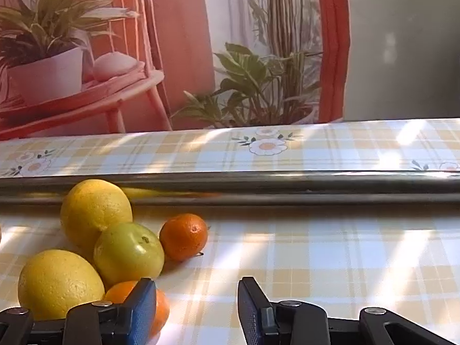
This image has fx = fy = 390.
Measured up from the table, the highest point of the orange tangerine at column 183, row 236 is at three centimetres.
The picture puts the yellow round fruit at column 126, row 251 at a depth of twenty-four centimetres.
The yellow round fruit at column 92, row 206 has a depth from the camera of twenty-seven centimetres.
